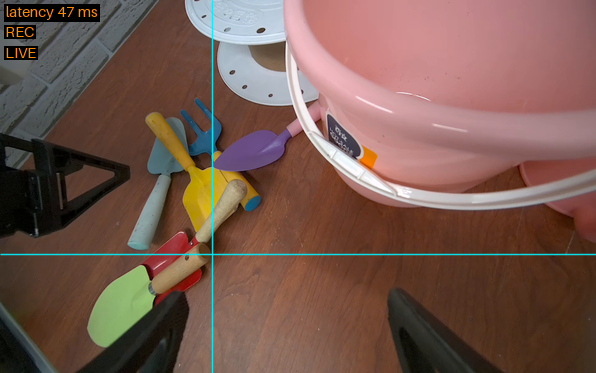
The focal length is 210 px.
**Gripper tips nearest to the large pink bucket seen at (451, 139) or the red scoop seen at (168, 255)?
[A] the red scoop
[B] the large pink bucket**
B

